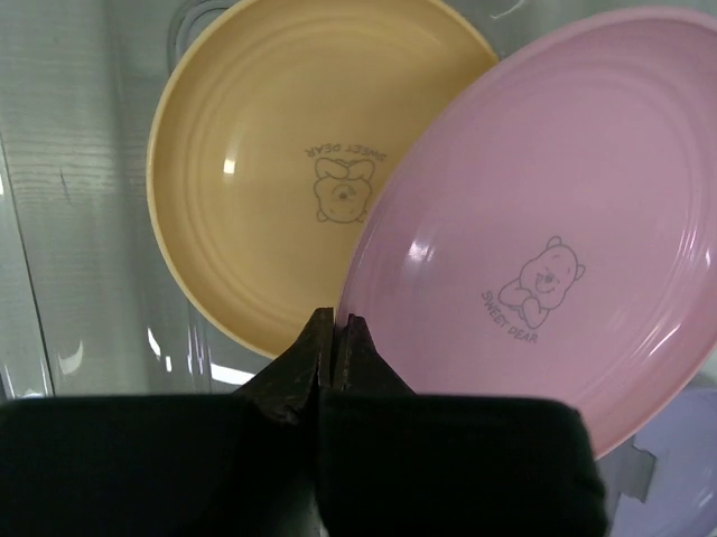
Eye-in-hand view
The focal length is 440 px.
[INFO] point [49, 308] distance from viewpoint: 239 millimetres.
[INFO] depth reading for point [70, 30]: 206 millimetres.
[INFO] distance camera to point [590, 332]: 192 millimetres.
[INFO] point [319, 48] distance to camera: 209 millimetres.
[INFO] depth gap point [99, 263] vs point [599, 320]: 48 millimetres.
